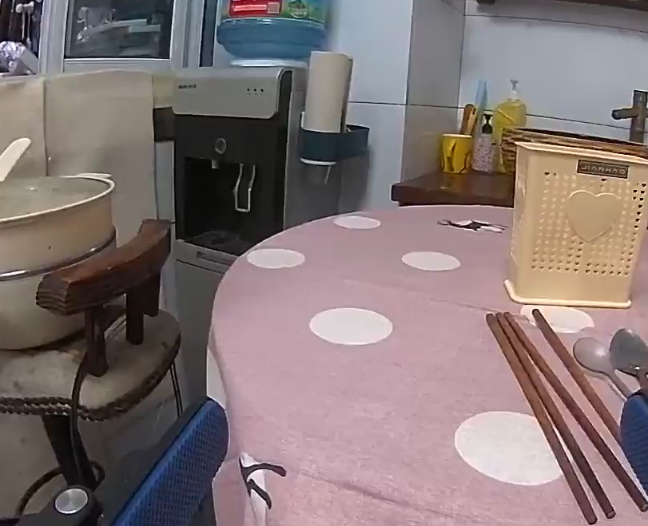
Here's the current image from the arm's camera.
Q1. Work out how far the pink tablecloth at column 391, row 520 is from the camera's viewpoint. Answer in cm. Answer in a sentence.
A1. The pink tablecloth at column 391, row 520 has a depth from the camera of 21.4 cm.

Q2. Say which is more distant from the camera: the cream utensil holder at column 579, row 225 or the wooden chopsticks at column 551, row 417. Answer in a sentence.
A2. Between the wooden chopsticks at column 551, row 417 and the cream utensil holder at column 579, row 225, the one that lies farther from the camera is the cream utensil holder.

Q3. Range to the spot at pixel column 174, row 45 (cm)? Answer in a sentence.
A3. Measured from the camera, the spot at pixel column 174, row 45 is 110.2 cm away.

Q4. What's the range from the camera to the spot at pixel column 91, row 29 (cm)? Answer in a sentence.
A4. The spot at pixel column 91, row 29 appears at a camera distance of 94.1 cm.

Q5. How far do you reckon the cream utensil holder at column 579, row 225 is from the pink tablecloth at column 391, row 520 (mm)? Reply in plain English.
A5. Straight-line distance, the cream utensil holder at column 579, row 225 to the pink tablecloth at column 391, row 520: 334 mm.

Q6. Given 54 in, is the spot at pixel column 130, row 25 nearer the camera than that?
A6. Yep

